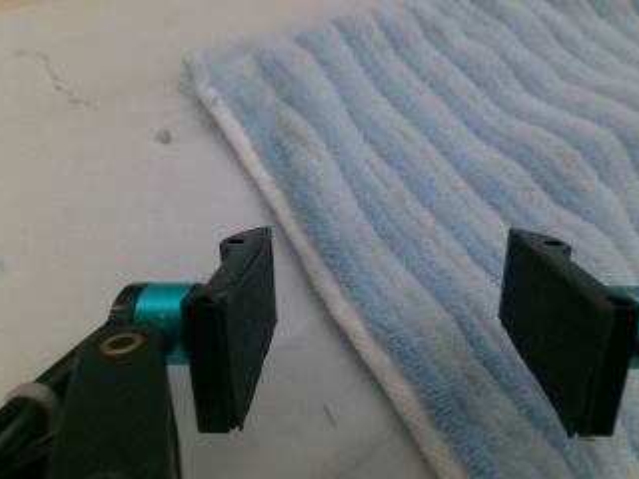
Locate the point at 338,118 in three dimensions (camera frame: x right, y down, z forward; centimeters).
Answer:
(0.7, -4.3, 15.5)

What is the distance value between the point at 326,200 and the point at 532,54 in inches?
4.91

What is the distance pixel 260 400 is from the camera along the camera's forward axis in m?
0.103

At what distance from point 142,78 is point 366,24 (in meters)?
0.096

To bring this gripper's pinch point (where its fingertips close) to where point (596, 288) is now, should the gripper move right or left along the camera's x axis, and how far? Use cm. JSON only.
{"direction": "right", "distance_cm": 2.8}

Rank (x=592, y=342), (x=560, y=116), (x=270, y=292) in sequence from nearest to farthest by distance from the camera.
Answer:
(x=592, y=342) < (x=270, y=292) < (x=560, y=116)

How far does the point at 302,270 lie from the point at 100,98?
0.318 ft

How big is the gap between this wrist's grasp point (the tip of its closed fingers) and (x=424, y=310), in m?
0.018

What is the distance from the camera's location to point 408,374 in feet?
0.351

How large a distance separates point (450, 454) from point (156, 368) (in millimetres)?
71

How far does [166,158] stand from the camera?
5.55 inches

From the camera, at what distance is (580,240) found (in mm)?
132

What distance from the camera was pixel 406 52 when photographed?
0.178 metres

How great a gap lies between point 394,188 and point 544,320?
7.1 centimetres

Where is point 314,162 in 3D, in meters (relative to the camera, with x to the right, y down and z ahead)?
(-0.001, -0.025, 0.143)

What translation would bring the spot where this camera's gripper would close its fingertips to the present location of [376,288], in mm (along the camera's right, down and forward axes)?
(-2, 7, 8)

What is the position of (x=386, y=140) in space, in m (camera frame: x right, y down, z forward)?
(0.024, -0.035, 0.150)

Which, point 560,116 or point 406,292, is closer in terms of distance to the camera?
point 406,292

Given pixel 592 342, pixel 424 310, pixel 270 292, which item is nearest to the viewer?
pixel 592 342

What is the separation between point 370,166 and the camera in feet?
0.471

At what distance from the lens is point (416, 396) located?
4.10 inches

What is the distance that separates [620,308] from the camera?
2.46 inches

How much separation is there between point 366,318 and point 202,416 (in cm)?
5.5

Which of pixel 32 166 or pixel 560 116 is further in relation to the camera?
pixel 560 116

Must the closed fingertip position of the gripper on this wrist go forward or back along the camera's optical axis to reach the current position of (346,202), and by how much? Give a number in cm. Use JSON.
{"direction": "forward", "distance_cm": 2.3}

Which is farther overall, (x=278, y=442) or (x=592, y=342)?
(x=278, y=442)

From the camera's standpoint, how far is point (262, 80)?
16.4 cm
